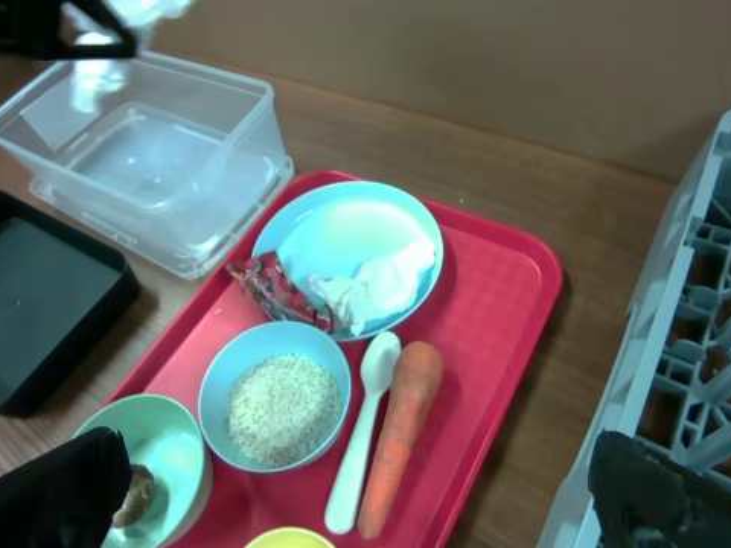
**i need the depth for the surface at (3, 41)
[inches] Roughly is fine. Leave out the unit.**
10

**Using depth, how far is the surface at (509, 495) from the surface at (681, 23) in inches? Roughly is fine. Leave out the unit.**
15

**How far from the camera would you say the surface at (192, 192) is in inches? Roughly is fine. Leave out the unit.**
18

**Work out how far the surface at (192, 192) is from the surface at (3, 41). [inches] Roughly is fine. Leave out the unit.**
8

**Is the surface at (573, 34) less than 30 in out from the lens?**
yes

**How far away does the surface at (157, 465) sit from the point where this was shot in inches? Roughly is fine. Leave out the unit.**
15

